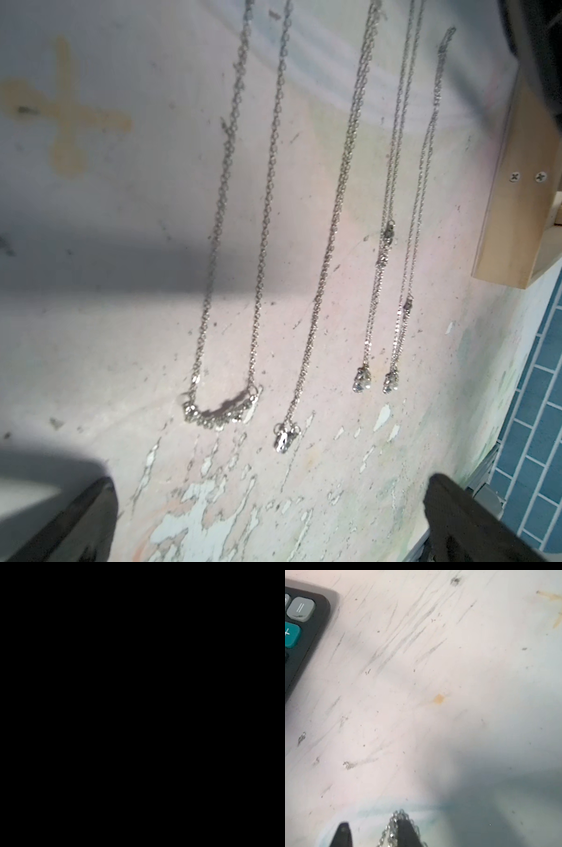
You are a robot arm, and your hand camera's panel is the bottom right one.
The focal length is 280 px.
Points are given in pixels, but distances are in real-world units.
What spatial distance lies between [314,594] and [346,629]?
0.040m

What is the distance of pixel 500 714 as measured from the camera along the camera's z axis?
0.139 metres

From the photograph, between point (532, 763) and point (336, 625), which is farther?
point (336, 625)

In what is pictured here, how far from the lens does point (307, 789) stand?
15.7 cm

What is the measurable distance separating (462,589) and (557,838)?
0.407 ft

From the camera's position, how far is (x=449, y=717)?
145mm

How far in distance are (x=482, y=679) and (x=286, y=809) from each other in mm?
130

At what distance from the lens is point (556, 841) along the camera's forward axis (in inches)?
4.67

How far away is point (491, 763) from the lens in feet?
0.436

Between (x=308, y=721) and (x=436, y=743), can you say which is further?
(x=308, y=721)

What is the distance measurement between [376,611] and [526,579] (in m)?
0.091

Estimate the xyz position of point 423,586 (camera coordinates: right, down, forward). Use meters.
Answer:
(0.000, -0.075, 0.179)

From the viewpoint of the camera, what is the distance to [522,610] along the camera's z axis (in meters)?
0.152

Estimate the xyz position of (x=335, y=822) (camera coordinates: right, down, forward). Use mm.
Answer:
(-47, 55, 146)

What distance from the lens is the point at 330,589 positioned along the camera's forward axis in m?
0.208

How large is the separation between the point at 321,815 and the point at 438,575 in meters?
0.153

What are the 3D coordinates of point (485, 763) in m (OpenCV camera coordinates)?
(0.026, 0.022, 0.134)

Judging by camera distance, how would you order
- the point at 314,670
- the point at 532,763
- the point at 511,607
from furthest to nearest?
the point at 314,670, the point at 511,607, the point at 532,763

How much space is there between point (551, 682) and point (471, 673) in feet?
0.114

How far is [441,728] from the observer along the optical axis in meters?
0.145

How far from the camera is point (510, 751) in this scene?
0.435ft

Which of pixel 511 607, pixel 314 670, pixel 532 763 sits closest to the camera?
pixel 532 763

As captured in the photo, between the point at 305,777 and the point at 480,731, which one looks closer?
the point at 480,731
